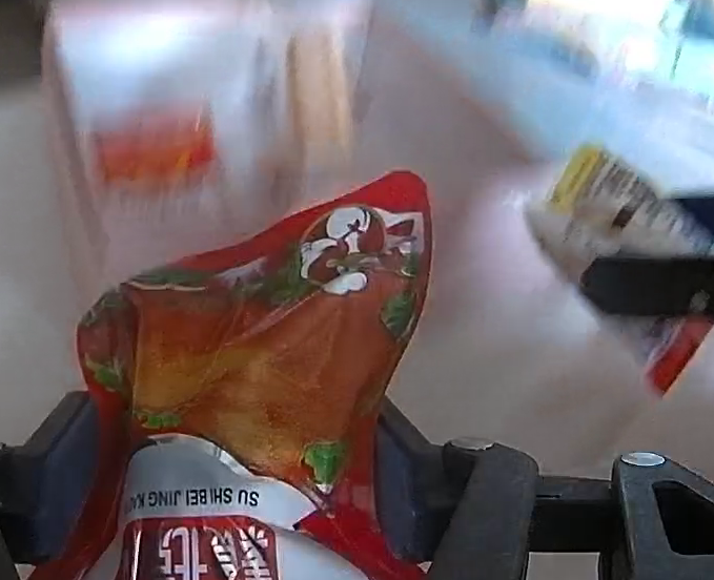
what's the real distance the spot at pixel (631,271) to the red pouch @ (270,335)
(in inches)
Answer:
4.6 in
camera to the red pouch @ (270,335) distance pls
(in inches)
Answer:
5.8 in
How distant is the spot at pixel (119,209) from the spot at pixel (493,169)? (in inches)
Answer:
7.7 in
